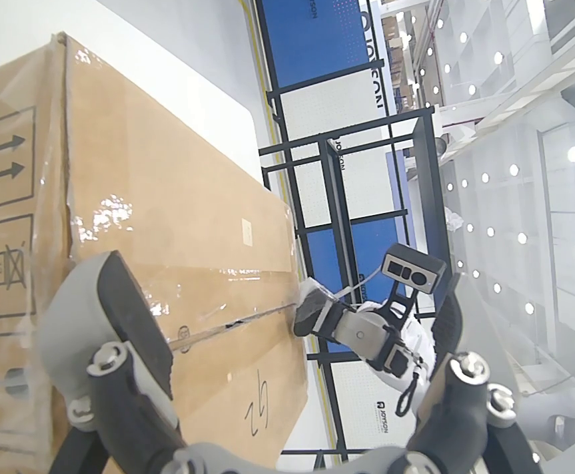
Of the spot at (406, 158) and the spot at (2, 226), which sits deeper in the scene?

the spot at (406, 158)

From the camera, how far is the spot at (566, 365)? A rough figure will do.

3.7 m

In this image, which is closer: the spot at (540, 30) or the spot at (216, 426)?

the spot at (216, 426)

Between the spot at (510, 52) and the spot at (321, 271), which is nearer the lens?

the spot at (321, 271)

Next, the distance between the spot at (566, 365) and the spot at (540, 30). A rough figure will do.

4.0 m

